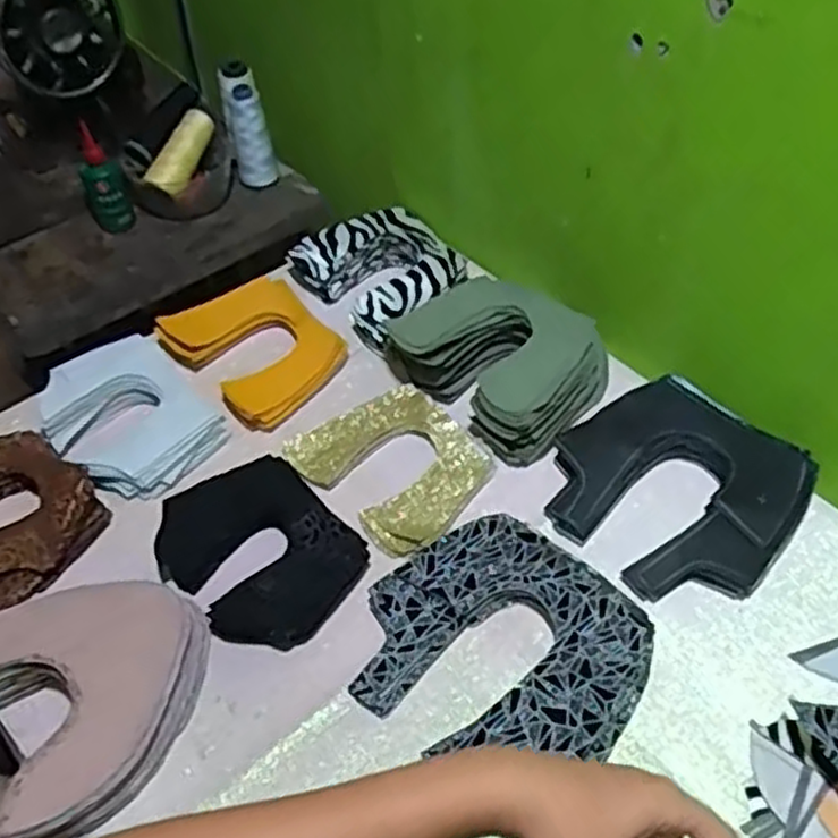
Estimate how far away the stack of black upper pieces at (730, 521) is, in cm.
70.7
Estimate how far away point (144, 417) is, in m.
0.742
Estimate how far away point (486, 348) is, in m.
0.752
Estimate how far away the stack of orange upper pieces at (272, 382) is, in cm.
81.8
